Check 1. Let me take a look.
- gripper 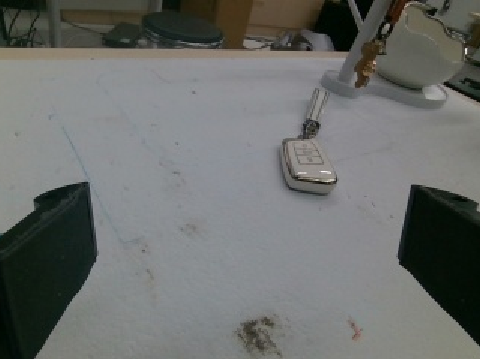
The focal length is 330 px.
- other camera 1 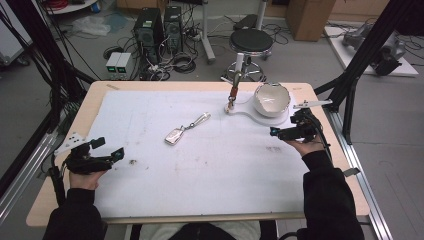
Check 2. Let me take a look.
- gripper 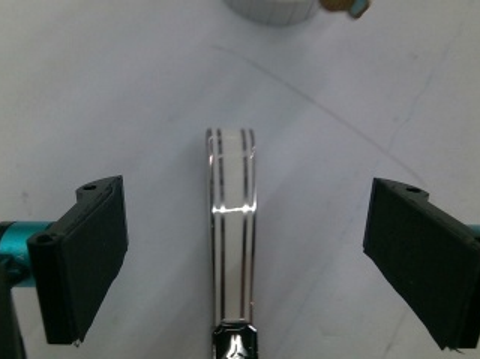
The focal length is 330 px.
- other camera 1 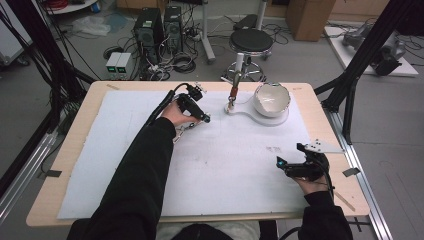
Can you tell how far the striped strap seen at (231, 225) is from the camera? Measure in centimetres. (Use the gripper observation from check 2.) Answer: 11.8 cm
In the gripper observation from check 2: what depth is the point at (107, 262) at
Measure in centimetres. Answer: 8.2 cm
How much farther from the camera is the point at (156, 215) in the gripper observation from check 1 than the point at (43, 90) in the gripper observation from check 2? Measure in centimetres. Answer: 6.8 cm
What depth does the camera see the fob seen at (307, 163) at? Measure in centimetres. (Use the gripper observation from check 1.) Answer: 27.1 cm
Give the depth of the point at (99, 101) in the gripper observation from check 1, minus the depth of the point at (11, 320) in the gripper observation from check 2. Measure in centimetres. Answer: 24.7 cm
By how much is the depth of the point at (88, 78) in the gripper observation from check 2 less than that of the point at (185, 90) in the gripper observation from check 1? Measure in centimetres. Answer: 21.5 cm
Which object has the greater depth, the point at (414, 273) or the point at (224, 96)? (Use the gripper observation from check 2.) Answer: the point at (224, 96)
